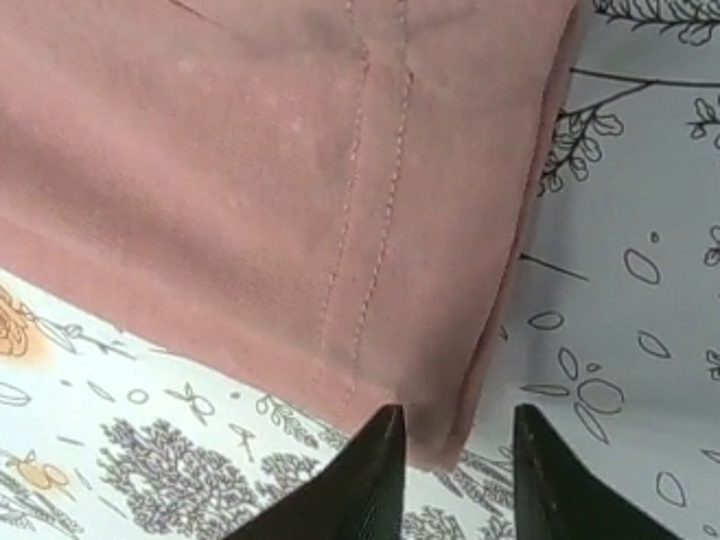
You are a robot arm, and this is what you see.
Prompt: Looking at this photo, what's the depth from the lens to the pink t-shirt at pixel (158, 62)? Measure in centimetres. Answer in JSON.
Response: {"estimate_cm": 14.8}

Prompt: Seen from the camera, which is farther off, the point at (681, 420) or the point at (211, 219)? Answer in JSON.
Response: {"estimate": "point at (211, 219)"}

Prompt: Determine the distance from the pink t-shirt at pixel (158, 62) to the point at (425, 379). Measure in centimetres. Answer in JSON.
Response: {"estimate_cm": 7.0}

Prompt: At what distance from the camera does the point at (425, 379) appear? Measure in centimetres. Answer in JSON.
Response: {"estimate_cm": 15.5}

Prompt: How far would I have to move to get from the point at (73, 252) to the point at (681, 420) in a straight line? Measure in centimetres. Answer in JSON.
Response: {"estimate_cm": 12.5}

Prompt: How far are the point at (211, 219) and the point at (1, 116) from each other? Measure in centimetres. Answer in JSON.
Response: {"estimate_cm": 4.7}

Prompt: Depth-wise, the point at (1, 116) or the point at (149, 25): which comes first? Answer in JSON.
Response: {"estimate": "point at (149, 25)"}

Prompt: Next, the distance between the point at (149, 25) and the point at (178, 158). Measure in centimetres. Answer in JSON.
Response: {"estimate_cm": 2.4}

